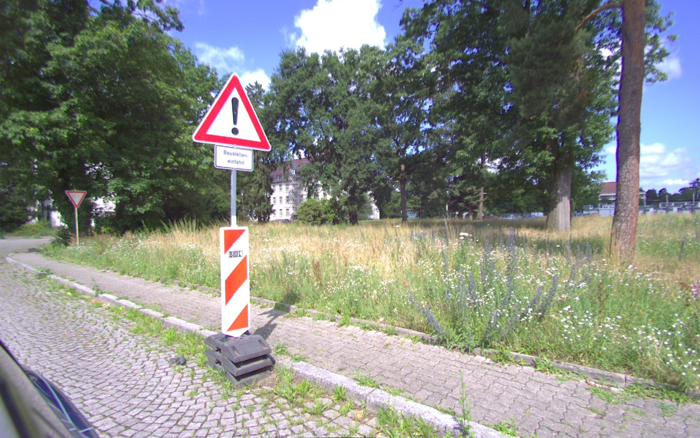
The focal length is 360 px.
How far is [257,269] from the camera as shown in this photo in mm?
7247

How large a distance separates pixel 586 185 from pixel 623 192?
1529 cm

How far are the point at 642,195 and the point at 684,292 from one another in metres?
5.84

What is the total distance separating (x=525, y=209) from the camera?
79.7 meters

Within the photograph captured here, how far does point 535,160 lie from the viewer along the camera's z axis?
2163 cm

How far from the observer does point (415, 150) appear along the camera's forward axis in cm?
4417

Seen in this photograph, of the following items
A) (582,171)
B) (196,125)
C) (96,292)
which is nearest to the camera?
(196,125)

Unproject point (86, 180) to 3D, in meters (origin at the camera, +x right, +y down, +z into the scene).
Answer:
(-12.63, -1.79, 17.81)

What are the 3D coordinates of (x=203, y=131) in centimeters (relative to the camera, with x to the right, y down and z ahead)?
(-136, -81, 351)

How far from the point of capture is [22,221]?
44.7m

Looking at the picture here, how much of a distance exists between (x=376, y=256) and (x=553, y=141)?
19.5 meters

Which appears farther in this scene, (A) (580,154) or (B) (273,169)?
(B) (273,169)

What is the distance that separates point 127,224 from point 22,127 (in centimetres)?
612

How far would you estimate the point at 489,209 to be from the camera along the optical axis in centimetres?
6853

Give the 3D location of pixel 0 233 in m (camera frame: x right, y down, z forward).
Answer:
(-47.24, 2.13, 49.89)

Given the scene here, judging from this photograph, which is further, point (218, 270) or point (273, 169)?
point (273, 169)

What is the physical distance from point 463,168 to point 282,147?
30.5 meters

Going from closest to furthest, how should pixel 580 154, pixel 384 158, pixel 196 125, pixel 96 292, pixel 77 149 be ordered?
pixel 196 125 → pixel 96 292 → pixel 77 149 → pixel 580 154 → pixel 384 158

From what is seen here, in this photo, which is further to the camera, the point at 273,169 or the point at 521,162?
the point at 273,169

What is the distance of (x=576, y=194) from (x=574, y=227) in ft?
8.36

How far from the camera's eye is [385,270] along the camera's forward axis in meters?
7.43

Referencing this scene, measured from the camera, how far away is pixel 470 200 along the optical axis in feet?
206

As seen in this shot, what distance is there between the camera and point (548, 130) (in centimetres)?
2095
